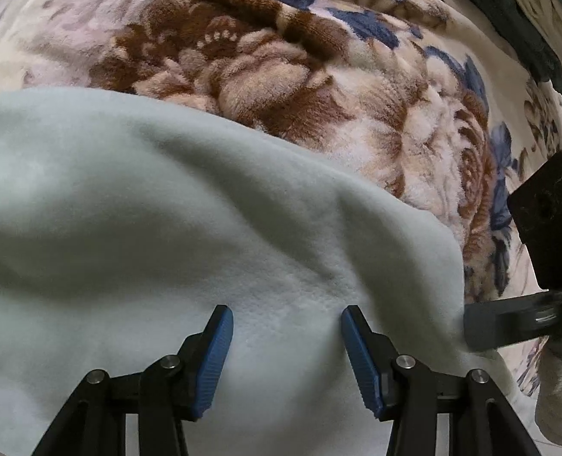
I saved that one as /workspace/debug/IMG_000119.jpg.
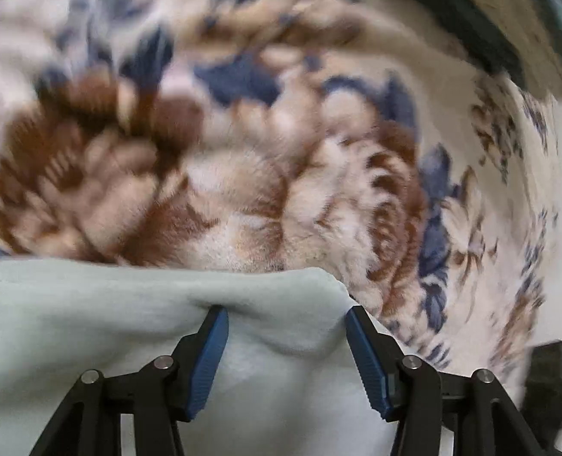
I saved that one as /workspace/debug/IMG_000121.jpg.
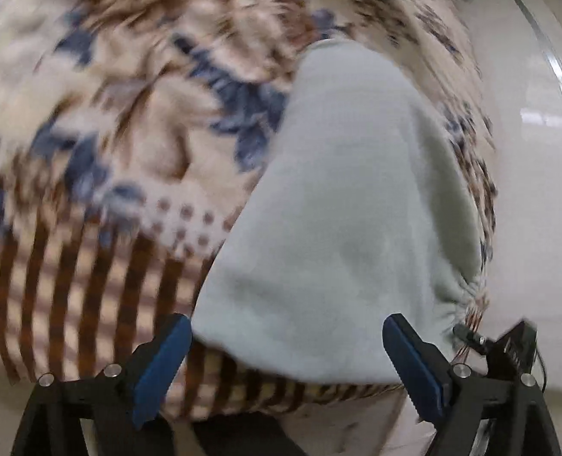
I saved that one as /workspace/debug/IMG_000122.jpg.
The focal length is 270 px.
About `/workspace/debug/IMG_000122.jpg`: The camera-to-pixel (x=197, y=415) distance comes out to 0.205 m.
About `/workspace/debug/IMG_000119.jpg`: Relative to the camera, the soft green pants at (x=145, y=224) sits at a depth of 0.094 m.
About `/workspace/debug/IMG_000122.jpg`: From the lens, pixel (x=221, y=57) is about 0.241 m away.
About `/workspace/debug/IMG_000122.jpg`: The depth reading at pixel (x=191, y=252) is 0.229 m.
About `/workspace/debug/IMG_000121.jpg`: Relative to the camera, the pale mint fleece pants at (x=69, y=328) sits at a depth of 0.089 m.
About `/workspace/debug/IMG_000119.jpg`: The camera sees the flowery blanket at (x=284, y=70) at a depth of 0.134 m.
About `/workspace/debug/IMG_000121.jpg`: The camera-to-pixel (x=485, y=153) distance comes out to 0.234 m.
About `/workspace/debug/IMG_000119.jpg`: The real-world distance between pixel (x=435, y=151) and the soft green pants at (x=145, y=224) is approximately 0.189 m.
